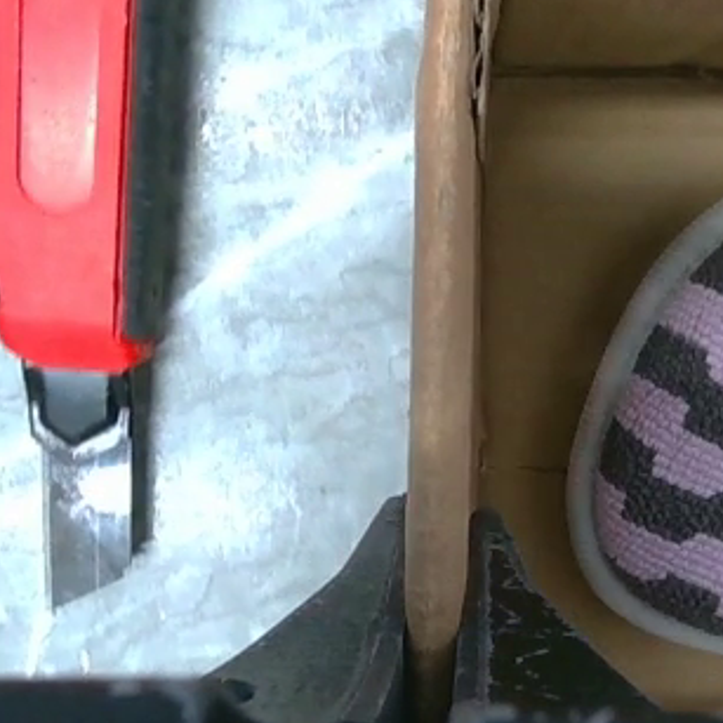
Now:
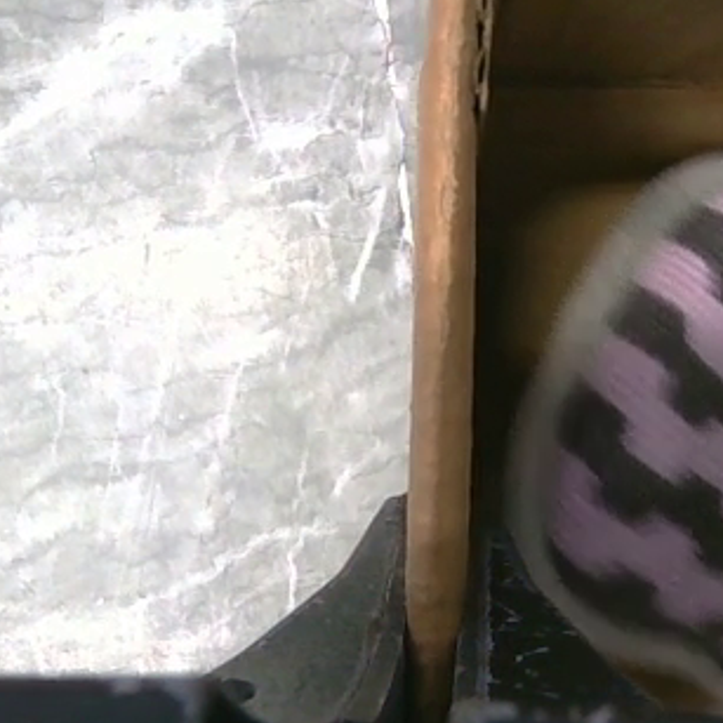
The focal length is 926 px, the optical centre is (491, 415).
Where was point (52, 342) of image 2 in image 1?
[292, 462]
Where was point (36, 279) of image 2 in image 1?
[279, 399]
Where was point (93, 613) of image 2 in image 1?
hidden
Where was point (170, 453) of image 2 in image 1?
hidden
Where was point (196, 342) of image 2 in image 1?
hidden
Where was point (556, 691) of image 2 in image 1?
on the gripper
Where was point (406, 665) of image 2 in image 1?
on the gripper
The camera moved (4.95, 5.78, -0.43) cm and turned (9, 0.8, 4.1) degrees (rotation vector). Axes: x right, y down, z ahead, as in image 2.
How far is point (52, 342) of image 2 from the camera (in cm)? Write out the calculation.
Same point in image 1: (292, 462)
Lens distortion: small
With the camera's turn undone = (292, 462) rotated by (-9, -0.8, -4.1) degrees = (283, 626)
Disparity in y = 626 - 342 = 284 px
Pixels from centre = 626 - 415 = 211 px
Depth = (focal length * move down - pixels from centre * move ahead) / disparity = (926 * 5.78 - 211 * (-0.43)) / 284 = (5352.28 - (-90.73)) / 284 = 5443.01 / 284 = 19.2 cm
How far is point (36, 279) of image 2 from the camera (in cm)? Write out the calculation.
Same point in image 1: (279, 399)
Lens distortion: small
With the camera's turn undone = (279, 399) rotated by (-9, -0.8, -4.1) degrees = (268, 561)
Disparity in y = 561 - 279 = 282 px
Pixels from centre = 561 - 415 = 146 px
Depth = (focal length * move down - pixels from centre * move ahead) / disparity = (926 * 5.78 - 146 * (-0.43)) / 282 = (5352.28 - (-62.78)) / 282 = 5415.06 / 282 = 19.2 cm
